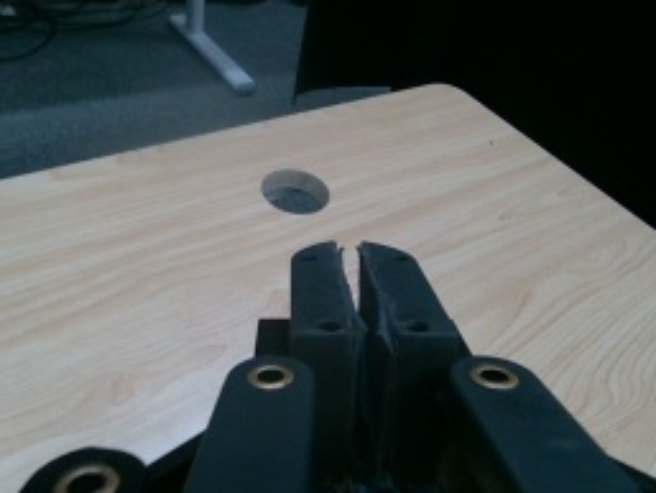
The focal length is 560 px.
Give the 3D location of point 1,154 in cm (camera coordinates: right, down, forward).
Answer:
(-76.3, -21.5, 124.9)

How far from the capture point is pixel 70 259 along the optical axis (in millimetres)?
314

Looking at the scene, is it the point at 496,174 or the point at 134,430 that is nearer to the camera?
the point at 134,430

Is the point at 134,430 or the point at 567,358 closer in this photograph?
the point at 134,430

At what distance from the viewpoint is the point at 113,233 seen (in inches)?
13.19

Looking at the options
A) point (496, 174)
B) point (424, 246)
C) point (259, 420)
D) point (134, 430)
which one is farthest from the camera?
point (496, 174)

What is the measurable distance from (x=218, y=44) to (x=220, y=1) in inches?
13.29

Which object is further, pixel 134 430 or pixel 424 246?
pixel 424 246

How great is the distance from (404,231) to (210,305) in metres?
0.153

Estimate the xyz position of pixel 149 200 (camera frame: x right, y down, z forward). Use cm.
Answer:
(-11.9, -3.1, 36.2)

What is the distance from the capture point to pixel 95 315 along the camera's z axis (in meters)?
0.291

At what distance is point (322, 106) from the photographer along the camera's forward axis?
134.1cm

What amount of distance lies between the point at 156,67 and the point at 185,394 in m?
1.581

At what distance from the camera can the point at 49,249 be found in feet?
1.036

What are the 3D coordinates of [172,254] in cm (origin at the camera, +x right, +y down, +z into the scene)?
(-9.5, 0.5, 33.3)

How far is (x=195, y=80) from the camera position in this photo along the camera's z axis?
1646 mm

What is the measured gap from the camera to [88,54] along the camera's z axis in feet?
5.324

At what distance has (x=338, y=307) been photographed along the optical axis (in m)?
0.087

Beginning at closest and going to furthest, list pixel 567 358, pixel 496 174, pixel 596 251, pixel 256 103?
pixel 567 358 → pixel 596 251 → pixel 496 174 → pixel 256 103

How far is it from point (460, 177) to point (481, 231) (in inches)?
2.48

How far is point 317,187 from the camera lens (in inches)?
16.10

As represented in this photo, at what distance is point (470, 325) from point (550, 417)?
0.290 meters

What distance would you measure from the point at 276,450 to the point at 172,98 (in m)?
1.624
